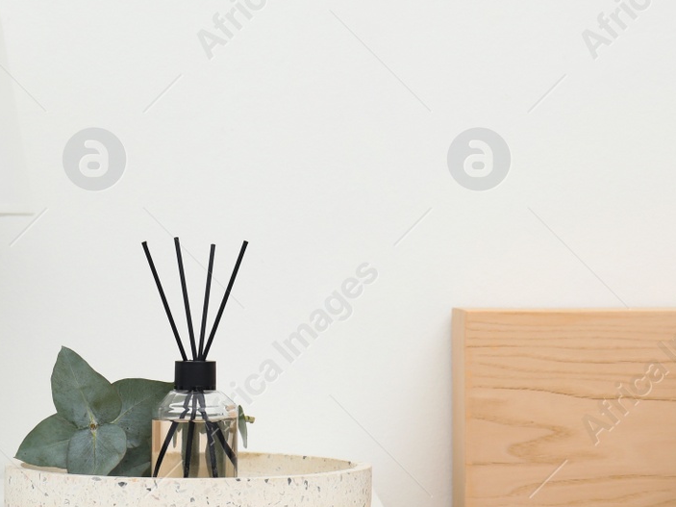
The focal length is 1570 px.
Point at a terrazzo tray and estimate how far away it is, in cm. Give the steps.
Position in the image: (195, 495)
Edges: (5, 498), (371, 489)
Apparent span = sqrt((371 - 5)**2 + (498 - 489)**2) = 366 px
Actual span ~ 21.4 cm
Depth = focal length * actual span / apparent span = 1570 * 21.4 / 366 = 91.8 cm
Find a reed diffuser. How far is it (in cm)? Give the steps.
Position in the image: (195, 389)
Edges: (177, 239), (199, 475)
Apparent span = sqrt((199 - 177)**2 + (475 - 239)**2) = 237 px
Actual span ~ 14.6 cm
Depth = focal length * actual span / apparent span = 1570 * 14.6 / 237 = 96.7 cm
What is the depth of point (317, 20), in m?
1.131
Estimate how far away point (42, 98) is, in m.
1.124
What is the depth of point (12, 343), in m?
1.130
